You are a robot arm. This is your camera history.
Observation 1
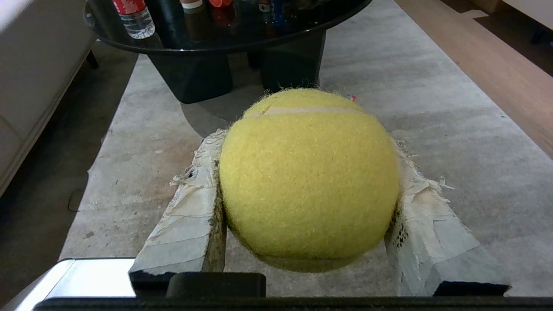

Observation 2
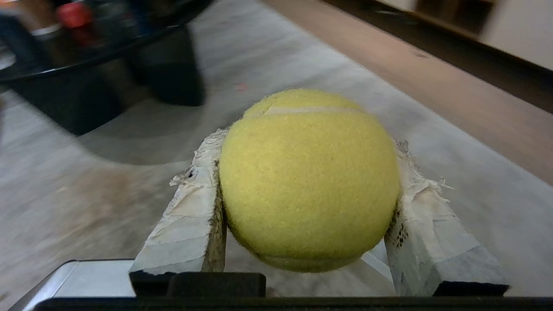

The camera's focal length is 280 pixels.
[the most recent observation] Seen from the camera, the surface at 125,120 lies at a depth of 116.9 cm.
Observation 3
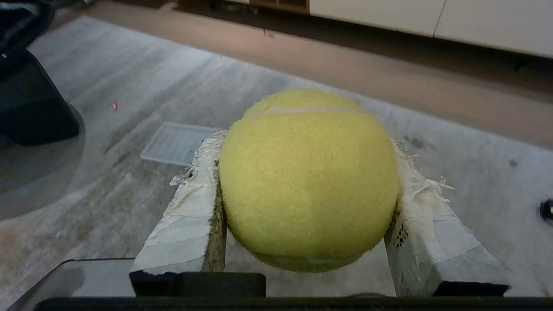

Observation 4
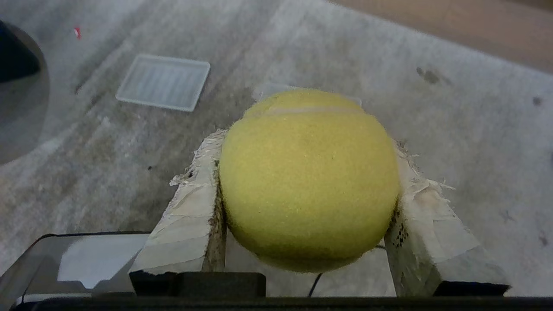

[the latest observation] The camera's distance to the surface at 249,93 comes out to 84.9 cm.
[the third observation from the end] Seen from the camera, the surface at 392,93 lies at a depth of 113.0 cm.
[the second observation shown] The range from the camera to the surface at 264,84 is 124.3 cm.
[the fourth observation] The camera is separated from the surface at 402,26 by 89.9 cm.
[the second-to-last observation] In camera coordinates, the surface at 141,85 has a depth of 130.4 cm.
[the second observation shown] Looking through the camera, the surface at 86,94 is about 105.0 cm away.
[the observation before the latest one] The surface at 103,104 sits 123.6 cm from the camera.
